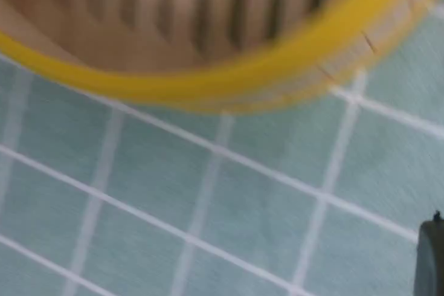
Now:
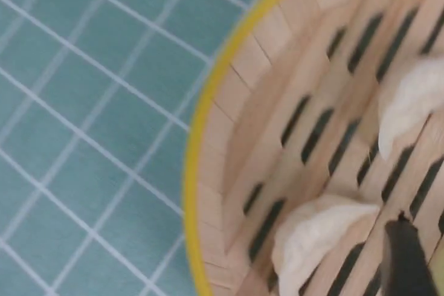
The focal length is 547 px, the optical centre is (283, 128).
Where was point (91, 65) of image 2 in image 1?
out of view
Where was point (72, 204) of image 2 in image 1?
out of view
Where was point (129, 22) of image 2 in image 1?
out of view
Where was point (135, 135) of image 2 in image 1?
out of view
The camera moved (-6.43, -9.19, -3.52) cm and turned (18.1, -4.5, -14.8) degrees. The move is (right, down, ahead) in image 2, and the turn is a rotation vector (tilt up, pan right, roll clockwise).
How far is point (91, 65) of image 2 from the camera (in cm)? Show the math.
In image 1: out of view, so can't triangulate
Estimated depth ≈ 37.9 cm
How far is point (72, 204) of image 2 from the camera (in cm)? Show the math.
In image 1: out of view, so can't triangulate
Estimated depth ≈ 34.8 cm
